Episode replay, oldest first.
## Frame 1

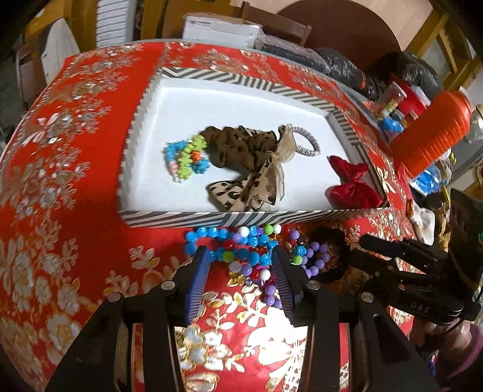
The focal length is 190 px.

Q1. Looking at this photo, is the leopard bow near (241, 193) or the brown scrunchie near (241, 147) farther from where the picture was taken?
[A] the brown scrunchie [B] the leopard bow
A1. A

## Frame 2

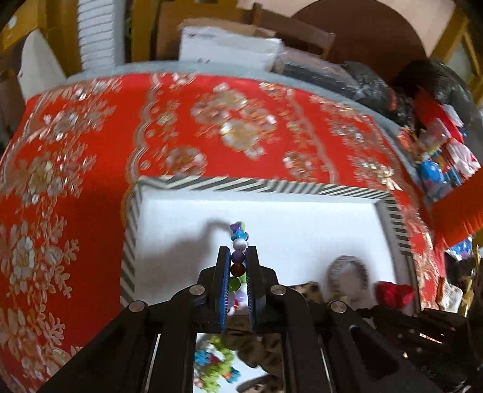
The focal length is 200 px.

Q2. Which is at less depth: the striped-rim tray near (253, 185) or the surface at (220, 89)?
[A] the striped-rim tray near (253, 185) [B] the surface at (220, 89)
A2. A

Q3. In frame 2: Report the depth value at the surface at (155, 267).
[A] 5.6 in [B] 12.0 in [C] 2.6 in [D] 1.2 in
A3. A

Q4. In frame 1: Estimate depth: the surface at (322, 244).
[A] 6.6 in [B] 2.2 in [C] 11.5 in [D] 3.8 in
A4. A

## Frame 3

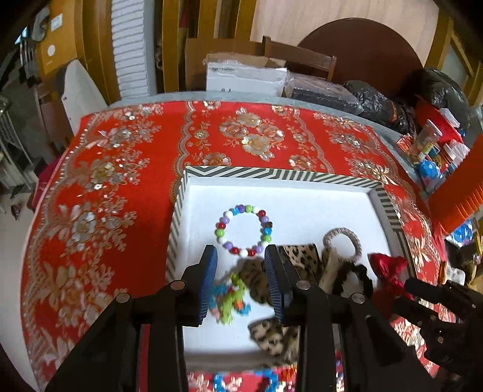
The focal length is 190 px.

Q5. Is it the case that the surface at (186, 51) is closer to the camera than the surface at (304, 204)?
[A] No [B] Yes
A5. A

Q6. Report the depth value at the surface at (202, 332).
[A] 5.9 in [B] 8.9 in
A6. A

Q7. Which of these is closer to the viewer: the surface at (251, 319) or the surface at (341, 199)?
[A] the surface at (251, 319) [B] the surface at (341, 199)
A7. A

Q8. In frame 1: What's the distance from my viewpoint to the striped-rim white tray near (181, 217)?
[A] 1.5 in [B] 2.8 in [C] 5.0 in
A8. C

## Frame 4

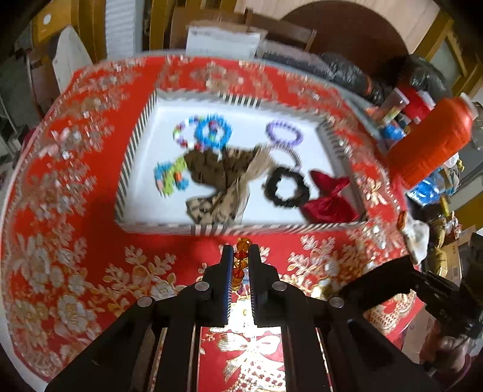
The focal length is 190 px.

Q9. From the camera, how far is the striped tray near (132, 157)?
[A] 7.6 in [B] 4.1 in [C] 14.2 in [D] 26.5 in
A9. A

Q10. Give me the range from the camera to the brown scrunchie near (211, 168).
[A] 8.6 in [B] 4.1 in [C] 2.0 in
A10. A

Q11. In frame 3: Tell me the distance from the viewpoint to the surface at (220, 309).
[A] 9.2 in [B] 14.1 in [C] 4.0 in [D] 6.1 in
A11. D

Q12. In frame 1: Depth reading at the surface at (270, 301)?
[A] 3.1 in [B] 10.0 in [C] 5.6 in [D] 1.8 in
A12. C

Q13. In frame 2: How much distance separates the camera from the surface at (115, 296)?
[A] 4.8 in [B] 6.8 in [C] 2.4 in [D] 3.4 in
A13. A

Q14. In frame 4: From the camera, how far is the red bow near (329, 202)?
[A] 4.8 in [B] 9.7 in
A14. B

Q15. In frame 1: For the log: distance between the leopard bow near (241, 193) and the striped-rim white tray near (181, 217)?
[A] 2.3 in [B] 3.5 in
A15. A

